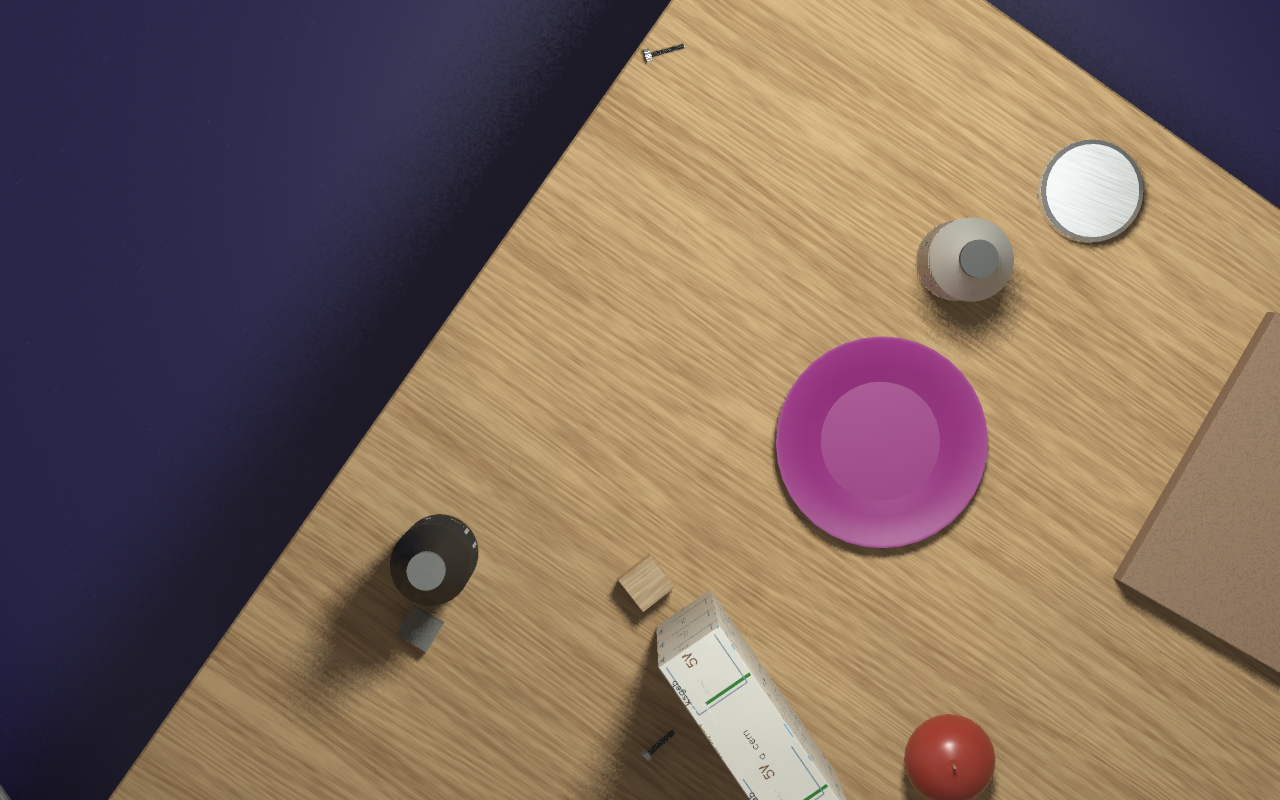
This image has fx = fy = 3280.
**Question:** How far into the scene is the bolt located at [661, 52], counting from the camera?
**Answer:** Maybe 2.74 metres.

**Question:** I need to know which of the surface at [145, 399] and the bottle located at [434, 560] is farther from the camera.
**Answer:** Probably the surface at [145, 399].

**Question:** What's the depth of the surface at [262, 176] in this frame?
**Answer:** Roughly 3.43 metres from the viewpoint.

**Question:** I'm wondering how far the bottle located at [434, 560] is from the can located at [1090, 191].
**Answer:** 0.63 metres

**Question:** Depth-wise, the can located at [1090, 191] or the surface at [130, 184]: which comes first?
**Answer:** The can located at [1090, 191], by the look of it.

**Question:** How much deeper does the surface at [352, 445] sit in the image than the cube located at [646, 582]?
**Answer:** Looks like 0.71 metres.

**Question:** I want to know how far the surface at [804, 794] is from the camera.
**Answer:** It's roughly 2.46 metres from the lens.

